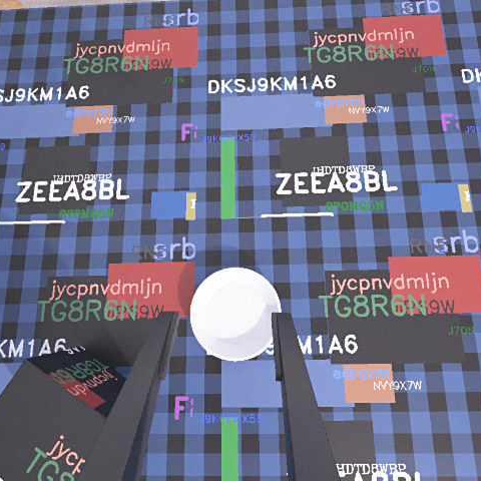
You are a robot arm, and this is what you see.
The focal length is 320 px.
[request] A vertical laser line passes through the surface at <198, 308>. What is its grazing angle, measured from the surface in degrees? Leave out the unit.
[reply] 47
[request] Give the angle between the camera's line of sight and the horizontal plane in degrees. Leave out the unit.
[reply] 78
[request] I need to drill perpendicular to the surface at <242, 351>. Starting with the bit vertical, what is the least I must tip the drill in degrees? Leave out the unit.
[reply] 43
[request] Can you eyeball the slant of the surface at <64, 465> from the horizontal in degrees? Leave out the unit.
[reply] 0
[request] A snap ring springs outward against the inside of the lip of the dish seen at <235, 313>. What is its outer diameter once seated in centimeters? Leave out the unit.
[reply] 6
